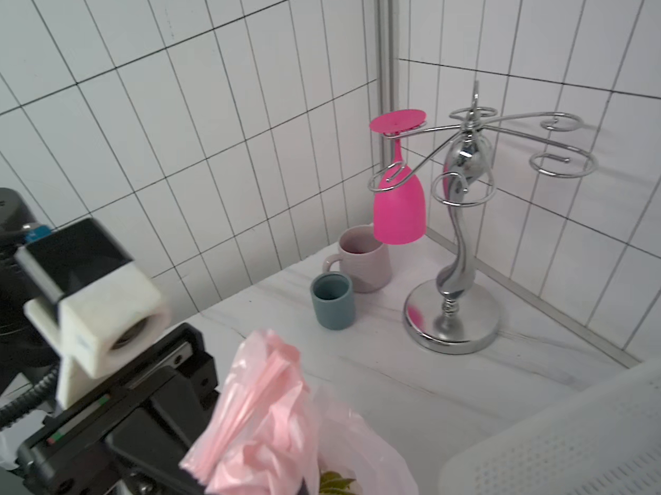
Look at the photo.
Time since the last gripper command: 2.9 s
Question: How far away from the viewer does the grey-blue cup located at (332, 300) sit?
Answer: 59.6 cm

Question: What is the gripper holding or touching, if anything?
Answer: A pink plastic bag

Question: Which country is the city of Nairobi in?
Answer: Nairobi is in Kenya.

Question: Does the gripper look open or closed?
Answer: The gripper looks closed on what it is holding.

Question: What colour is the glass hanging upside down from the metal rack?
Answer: The hanging glass is bright pink.

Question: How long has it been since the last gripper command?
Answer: It has been 2.9 s since the last gripper command.

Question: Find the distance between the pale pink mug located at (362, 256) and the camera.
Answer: 63.8 cm

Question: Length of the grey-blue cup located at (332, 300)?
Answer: 9.9 cm

